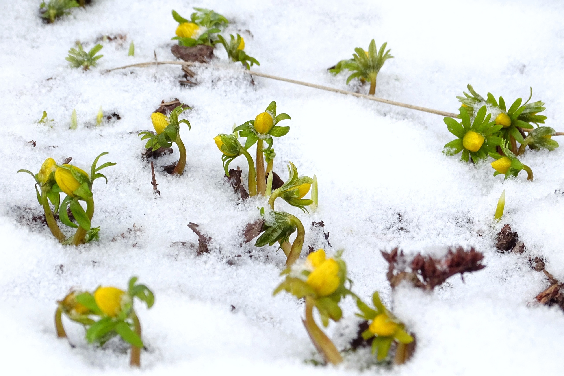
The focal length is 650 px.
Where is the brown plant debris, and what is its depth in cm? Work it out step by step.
Position in the image: (431, 267)
Opposite edges: (387, 273), (484, 265)
Size in the image = sqrt((484 - 387)^2 + (273 - 265)^2) = 97 px
Real size: about 5.3 cm
Distance = focal length * real size / size in the image = 650 * 5.3 / 97 = 35.5 cm
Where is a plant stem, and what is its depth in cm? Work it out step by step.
Position in the image: (320, 336)
Opposite edges: (305, 296), (334, 364)
Size in the image = sqrt((334 - 305)^2 + (364 - 296)^2) = 74 px
Real size: about 4.0 cm
Distance = focal length * real size / size in the image = 650 * 4.0 / 74 = 35.1 cm
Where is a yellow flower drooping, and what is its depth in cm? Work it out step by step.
Position in the image: (323, 274)
Opposite edges: (318, 250), (327, 295)
Size in the image = sqrt((327 - 318)^2 + (295 - 250)^2) = 46 px
Real size: about 2.4 cm
Distance = focal length * real size / size in the image = 650 * 2.4 / 46 = 33.9 cm
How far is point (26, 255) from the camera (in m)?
0.44
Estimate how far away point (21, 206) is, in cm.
50.4
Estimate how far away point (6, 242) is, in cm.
44.7
